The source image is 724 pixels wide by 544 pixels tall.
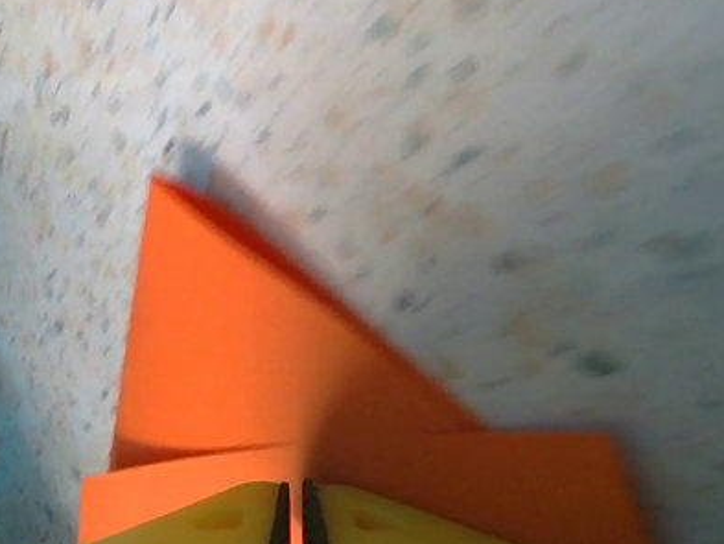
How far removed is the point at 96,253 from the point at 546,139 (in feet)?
0.284

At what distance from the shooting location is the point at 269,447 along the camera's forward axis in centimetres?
9.7

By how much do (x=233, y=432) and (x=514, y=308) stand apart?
0.161ft

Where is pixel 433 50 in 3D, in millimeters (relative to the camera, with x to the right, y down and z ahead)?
(7, -21, 69)

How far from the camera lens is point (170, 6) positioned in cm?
9.3

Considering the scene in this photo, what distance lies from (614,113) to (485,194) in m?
0.014

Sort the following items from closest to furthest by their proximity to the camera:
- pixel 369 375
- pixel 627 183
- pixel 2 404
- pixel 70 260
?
1. pixel 627 183
2. pixel 369 375
3. pixel 70 260
4. pixel 2 404

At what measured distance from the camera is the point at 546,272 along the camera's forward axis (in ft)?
0.221

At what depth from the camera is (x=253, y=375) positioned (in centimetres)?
9.6

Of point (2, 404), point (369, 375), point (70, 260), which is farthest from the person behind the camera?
point (2, 404)

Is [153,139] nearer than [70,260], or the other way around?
[153,139]

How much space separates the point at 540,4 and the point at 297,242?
0.040 m

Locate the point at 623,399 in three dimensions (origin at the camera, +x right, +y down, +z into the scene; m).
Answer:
(0.023, 0.011, 0.066)

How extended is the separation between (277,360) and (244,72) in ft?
0.119

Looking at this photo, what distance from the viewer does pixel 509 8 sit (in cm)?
6.3

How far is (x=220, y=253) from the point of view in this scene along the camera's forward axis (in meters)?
0.094

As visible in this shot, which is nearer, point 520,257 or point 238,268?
point 520,257

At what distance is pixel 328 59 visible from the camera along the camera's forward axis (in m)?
0.078

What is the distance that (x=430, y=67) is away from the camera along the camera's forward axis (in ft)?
0.228

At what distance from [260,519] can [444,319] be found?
0.029 metres

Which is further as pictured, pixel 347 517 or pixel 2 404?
pixel 2 404

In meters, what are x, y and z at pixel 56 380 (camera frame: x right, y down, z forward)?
(-0.065, 0.023, 0.149)

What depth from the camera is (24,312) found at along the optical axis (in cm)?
15.2
